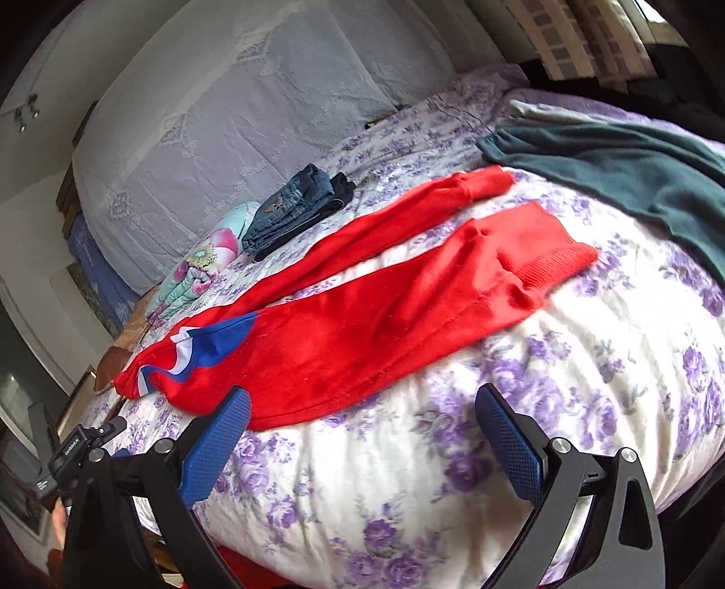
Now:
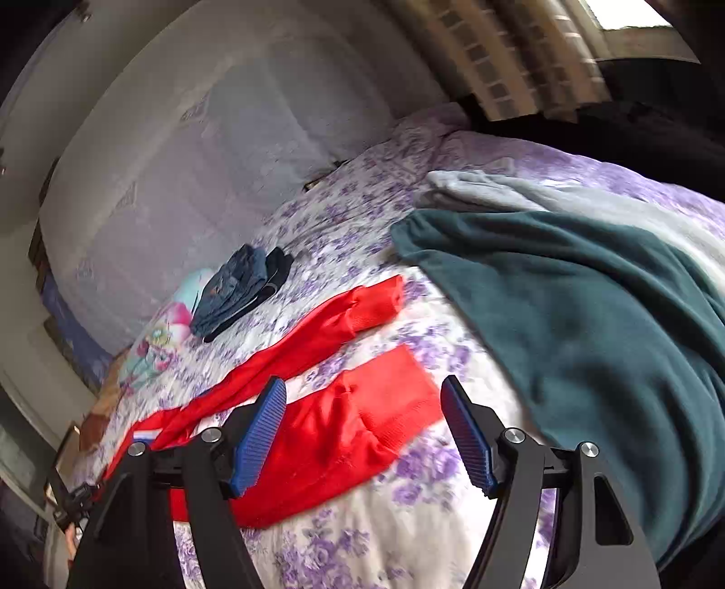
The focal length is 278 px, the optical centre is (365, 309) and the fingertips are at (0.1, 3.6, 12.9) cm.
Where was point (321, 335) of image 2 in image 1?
[435, 199]
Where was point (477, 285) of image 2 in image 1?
[575, 167]
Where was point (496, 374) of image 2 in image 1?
[615, 209]
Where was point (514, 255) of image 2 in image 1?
[601, 150]
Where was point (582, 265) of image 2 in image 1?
[657, 151]
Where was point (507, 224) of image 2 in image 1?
[591, 131]
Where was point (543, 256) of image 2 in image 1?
[625, 148]
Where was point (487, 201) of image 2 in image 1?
[571, 119]
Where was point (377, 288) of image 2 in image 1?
[482, 171]
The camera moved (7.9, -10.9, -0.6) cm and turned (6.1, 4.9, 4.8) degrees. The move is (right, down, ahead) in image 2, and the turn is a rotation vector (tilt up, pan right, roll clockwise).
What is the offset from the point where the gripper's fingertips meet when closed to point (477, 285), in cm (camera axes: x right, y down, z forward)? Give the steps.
In image 1: (575, 167)
Lens distortion: too large to triangulate
Estimated depth ≈ 21.6 cm
Right of the camera ≈ 9.2 cm
Down from the camera ≈ -2.0 cm
Offset = (right, down, depth) - fingertips = (9.2, -2.0, 21.6) - (0.1, 3.6, 12.9) = (9.1, -5.6, 8.7) cm
Between the fingers? no
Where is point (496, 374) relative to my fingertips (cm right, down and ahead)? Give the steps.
In image 1: (615, 209)
Lens distortion: too large to triangulate
Estimated depth ≈ 15.4 cm
Right of the camera ≈ 8.1 cm
Down from the camera ≈ 4.0 cm
Offset = (right, down, depth) - fingertips = (8.1, 4.0, 15.4) - (0.1, 3.6, 12.9) = (8.0, 0.4, 2.5) cm
Between the fingers? no
